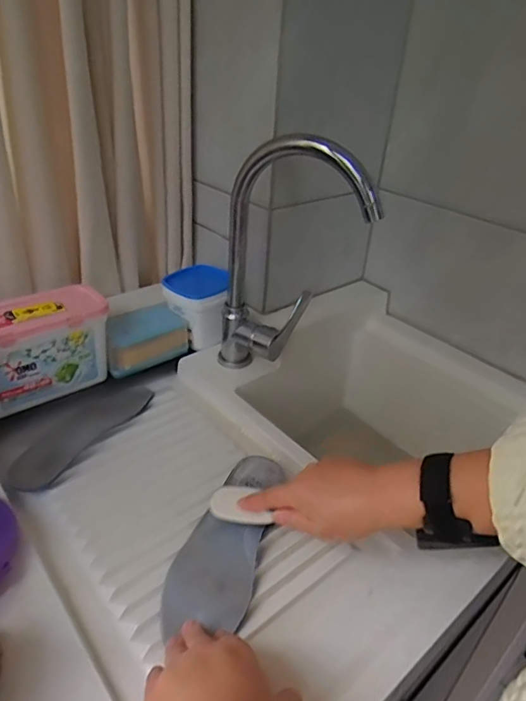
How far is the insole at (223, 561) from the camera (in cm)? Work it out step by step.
Endpoints: (259, 456), (209, 632)
Real span ≈ 18.3 cm
Span in the image = sqrt((259 - 209)^2 + (632 - 456)^2) = 183 px
Focal length ≈ 490 px
Depth = focal length * real span / span in the image = 490 * 18.3 / 183 = 49.0 cm
